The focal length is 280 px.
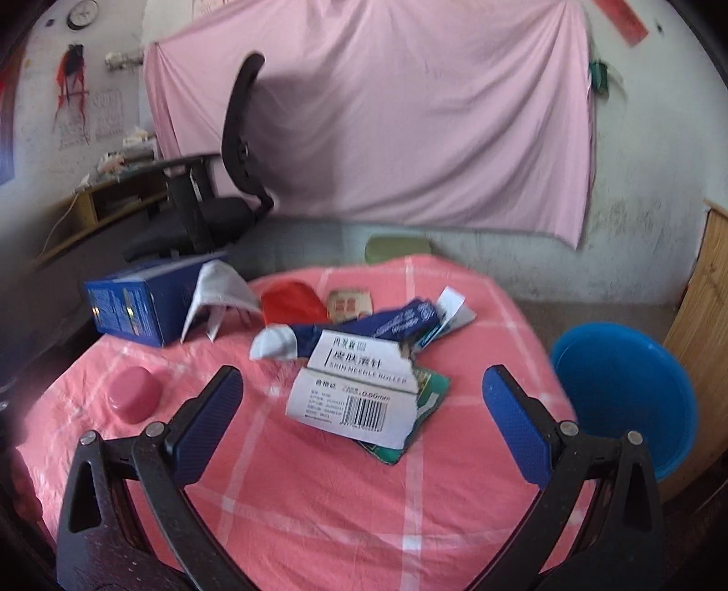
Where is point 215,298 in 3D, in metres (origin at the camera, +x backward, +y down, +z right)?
(-0.212, 0.007, -0.120)

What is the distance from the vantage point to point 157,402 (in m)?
0.174

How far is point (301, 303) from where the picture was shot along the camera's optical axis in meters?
0.254

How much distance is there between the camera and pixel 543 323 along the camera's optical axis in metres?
0.987

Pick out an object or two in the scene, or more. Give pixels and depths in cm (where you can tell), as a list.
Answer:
- bright blue basin (623,396)
- flattened box (360,391): 15.5 cm
- tablecloth (319,500): 11.7 cm

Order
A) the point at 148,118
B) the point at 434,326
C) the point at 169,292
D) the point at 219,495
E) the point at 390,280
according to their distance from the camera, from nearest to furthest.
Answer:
the point at 219,495 < the point at 434,326 < the point at 169,292 < the point at 390,280 < the point at 148,118

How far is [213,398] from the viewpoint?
80 mm

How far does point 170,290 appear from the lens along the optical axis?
0.796 ft

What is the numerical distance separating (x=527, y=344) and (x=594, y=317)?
121.9 cm

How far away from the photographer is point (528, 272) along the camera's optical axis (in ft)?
3.462

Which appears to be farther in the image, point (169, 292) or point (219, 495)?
point (169, 292)

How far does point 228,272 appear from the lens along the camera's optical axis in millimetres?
239

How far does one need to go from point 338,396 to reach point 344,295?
0.548 feet

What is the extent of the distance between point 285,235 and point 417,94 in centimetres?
78.1

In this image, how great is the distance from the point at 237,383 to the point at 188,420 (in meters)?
0.033

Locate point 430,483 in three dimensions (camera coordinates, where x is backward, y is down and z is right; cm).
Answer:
(-12.2, 10.6, 3.9)

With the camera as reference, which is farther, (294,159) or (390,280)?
(294,159)

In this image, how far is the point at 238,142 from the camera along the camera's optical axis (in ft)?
2.141
